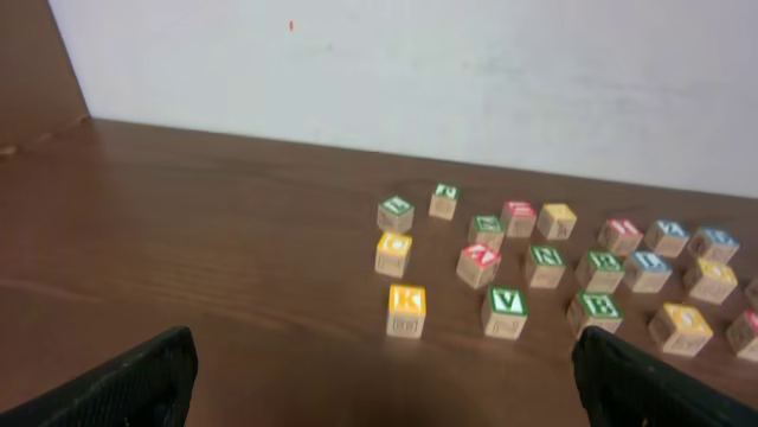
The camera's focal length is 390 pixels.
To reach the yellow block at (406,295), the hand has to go right.
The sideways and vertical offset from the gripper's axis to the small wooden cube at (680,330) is 25 cm right and 16 cm down.
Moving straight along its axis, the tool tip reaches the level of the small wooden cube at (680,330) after 17 cm.
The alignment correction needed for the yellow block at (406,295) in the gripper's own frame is 2 cm right and 13 cm down.
